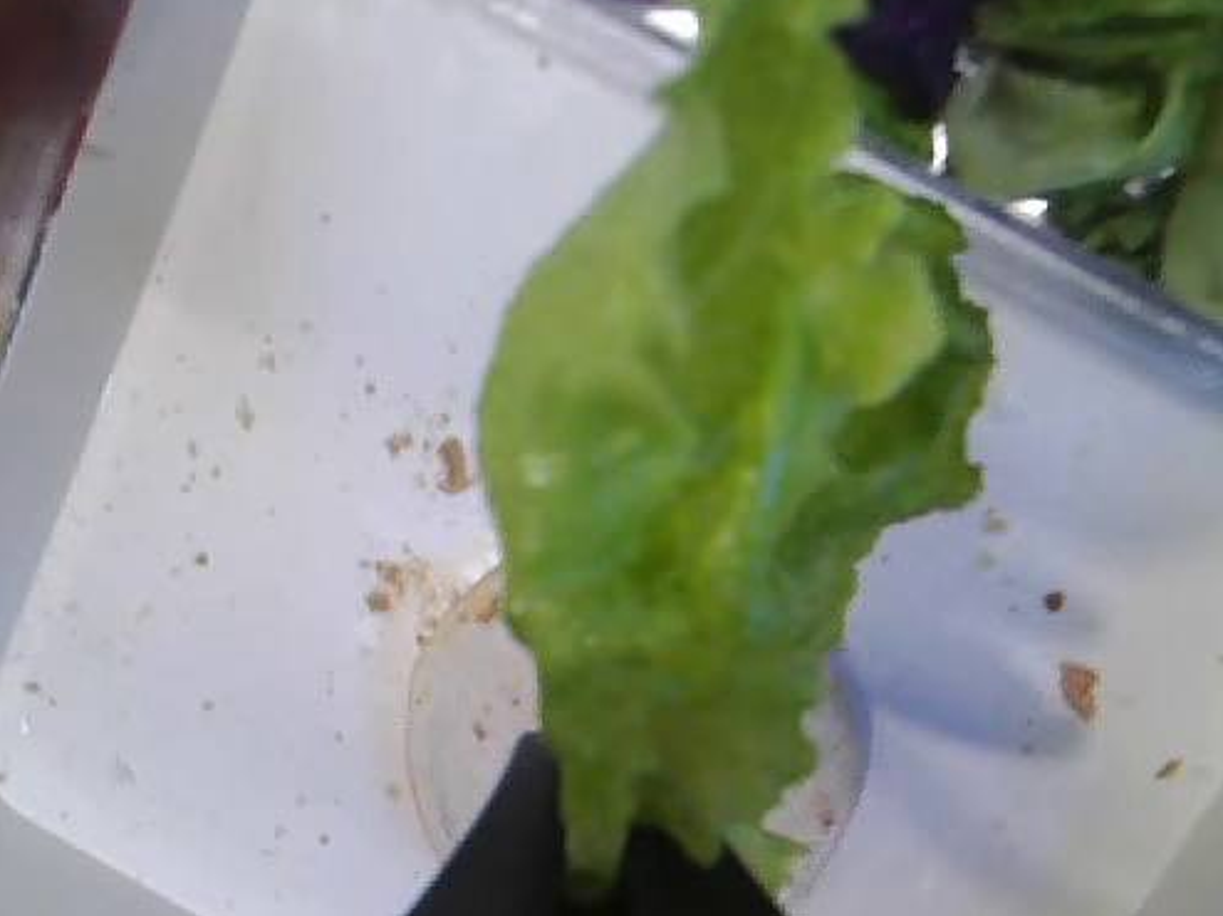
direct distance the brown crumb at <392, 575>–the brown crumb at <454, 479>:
2.5 cm
